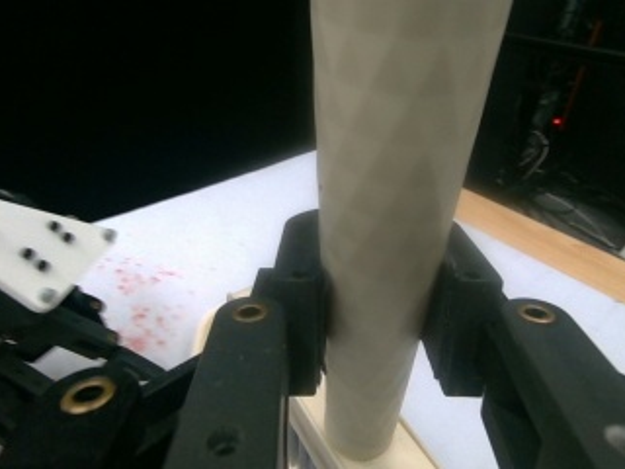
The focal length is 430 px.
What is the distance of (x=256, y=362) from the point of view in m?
0.06

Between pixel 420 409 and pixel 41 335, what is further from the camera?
pixel 420 409

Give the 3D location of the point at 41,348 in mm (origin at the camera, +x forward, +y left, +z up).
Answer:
(248, 153, -65)

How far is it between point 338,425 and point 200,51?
3.672 feet

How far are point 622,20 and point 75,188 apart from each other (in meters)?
1.91

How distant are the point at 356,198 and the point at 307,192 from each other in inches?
17.06

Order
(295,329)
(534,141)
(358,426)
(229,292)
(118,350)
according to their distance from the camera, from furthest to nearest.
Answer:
(534,141) > (229,292) > (118,350) > (358,426) > (295,329)

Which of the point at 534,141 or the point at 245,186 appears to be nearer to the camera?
the point at 245,186

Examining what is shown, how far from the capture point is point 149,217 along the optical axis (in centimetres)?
45.6

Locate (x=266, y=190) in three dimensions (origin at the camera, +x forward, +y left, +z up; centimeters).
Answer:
(50.5, 5.3, 5.2)

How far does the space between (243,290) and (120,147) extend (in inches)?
32.52

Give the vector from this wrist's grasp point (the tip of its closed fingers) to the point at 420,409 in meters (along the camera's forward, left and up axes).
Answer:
(0.156, -0.055, -0.105)

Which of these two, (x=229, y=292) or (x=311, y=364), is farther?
(x=229, y=292)

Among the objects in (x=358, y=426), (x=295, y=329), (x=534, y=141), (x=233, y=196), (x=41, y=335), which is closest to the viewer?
(x=295, y=329)

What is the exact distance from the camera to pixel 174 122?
110.7 cm

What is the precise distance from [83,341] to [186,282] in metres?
0.13

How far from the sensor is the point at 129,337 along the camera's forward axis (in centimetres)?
32.0

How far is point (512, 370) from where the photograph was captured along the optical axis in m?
0.06

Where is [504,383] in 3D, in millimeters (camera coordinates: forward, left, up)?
(69, -32, -25)

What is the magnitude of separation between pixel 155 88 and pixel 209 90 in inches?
6.01

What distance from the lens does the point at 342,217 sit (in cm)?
7.2

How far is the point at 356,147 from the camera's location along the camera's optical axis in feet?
0.20

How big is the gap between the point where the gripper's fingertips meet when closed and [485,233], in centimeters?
39.0

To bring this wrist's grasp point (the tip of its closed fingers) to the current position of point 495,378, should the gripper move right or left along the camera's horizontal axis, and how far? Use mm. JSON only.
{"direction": "right", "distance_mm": 17}

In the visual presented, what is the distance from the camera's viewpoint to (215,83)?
1.14 metres

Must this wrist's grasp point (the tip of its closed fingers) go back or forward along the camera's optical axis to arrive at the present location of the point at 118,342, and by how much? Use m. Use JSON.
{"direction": "forward", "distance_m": 0.150}

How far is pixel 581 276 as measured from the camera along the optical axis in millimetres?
400
